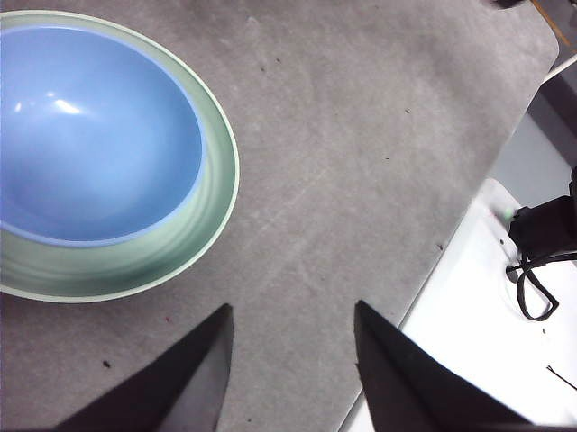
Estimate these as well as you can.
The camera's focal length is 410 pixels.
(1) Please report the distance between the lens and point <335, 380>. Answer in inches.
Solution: The depth is 12.5 in.
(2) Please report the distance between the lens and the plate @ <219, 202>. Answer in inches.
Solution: The depth is 11.2 in.
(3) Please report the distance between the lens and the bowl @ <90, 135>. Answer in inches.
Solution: The depth is 10.8 in.
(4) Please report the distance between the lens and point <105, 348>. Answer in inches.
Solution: The depth is 9.8 in.
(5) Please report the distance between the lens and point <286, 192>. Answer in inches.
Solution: The depth is 13.9 in.
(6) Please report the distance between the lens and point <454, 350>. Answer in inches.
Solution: The depth is 15.2 in.
